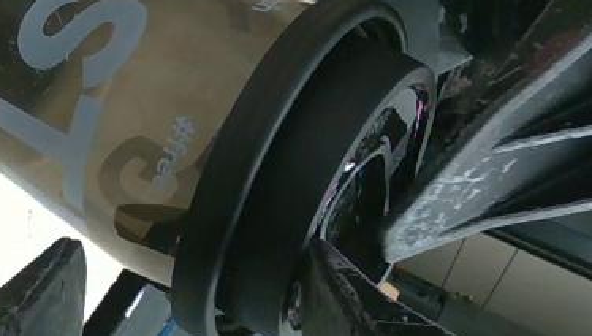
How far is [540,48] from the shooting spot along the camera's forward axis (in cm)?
15.8

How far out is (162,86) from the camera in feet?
0.45

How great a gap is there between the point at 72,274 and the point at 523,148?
0.11 metres

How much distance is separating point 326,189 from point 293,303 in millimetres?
28

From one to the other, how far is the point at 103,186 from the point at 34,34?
4.3cm

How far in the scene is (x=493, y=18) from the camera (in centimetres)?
22.2

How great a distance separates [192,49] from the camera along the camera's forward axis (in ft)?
0.45

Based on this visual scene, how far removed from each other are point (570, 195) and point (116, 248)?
0.12 metres

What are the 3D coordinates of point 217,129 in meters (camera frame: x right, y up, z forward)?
(-0.015, 0.007, 0.129)

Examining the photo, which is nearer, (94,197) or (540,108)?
(94,197)

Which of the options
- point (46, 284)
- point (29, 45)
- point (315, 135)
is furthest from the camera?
point (29, 45)

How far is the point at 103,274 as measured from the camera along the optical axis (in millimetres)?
306

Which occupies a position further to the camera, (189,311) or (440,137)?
(440,137)

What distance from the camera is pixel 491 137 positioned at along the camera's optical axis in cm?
16.5

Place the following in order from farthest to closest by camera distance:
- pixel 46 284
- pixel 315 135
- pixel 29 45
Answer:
1. pixel 29 45
2. pixel 315 135
3. pixel 46 284

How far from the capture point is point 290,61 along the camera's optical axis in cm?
12.9

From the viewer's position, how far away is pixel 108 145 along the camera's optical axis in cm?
13.8

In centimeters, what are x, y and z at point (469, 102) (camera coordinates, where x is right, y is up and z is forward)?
(3.9, 1.5, 16.4)

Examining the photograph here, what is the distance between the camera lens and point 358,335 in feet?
0.31

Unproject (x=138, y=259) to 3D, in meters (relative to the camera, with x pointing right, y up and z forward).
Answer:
(-0.034, -0.019, 0.143)

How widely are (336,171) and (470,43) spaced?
121 mm

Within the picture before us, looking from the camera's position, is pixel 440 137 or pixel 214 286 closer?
pixel 214 286

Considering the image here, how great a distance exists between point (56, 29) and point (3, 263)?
0.11 m
